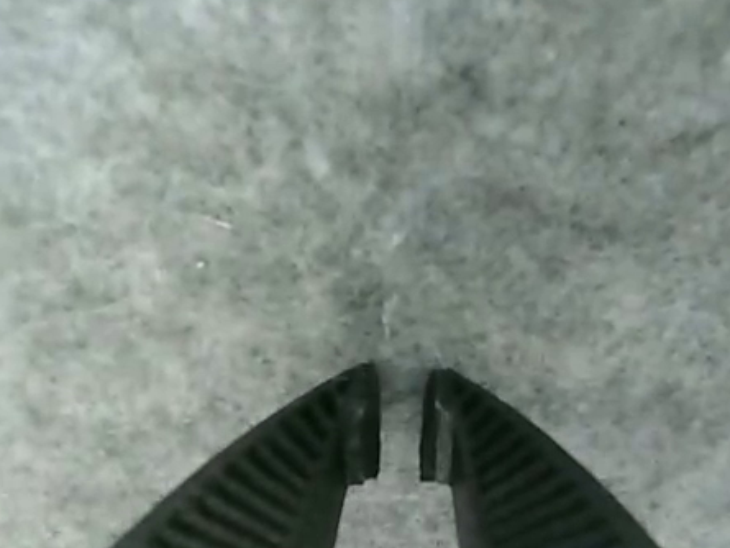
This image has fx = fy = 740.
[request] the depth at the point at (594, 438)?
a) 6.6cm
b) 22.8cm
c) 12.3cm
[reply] c
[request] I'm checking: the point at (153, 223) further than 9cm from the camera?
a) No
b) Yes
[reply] b
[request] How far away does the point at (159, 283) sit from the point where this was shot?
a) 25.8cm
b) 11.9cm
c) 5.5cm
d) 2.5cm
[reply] b
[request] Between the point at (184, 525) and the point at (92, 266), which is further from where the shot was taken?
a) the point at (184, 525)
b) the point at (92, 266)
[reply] b
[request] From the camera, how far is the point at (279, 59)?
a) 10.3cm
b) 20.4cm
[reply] a
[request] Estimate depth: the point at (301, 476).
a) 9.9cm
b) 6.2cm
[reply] a
